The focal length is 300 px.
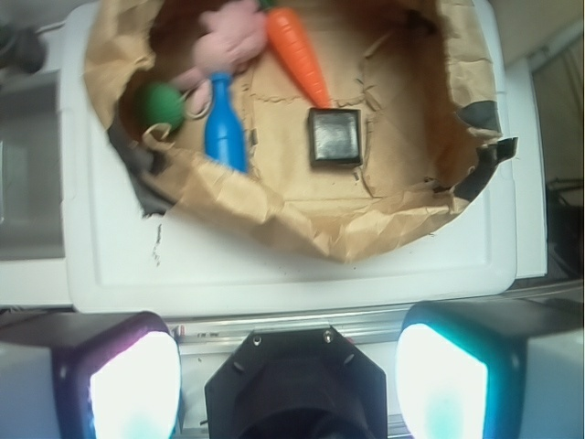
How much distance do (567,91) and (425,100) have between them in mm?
162

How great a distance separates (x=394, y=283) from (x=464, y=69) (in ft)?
0.561

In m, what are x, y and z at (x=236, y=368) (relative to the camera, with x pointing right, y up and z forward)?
(-0.035, -0.120, 0.248)

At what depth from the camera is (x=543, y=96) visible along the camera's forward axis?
26.5 cm

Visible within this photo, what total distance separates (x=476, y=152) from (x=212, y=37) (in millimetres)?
202

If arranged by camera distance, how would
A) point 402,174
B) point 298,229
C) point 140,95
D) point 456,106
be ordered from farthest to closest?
point 402,174, point 140,95, point 456,106, point 298,229

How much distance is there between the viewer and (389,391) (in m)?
0.261

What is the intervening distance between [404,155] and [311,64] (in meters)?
0.111

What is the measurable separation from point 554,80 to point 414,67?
0.152 m

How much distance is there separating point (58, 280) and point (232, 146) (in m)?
0.206

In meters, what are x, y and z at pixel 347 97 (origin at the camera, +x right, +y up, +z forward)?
(0.062, 0.112, 0.264)

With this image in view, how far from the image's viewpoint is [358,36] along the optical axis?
10.34 inches

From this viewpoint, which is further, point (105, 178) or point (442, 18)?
point (105, 178)

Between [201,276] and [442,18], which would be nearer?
[442,18]

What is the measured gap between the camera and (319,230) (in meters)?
0.147

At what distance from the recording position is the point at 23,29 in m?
0.242

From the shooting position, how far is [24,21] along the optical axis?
0.848 ft

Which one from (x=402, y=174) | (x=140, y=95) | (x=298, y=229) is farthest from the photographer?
(x=402, y=174)

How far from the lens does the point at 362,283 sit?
26.2 centimetres

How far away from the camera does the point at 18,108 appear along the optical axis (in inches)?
10.72

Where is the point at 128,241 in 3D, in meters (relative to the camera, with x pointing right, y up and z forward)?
(-0.132, -0.016, 0.263)

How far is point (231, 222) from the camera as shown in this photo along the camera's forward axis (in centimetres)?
16.2

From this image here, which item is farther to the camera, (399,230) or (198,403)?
(198,403)
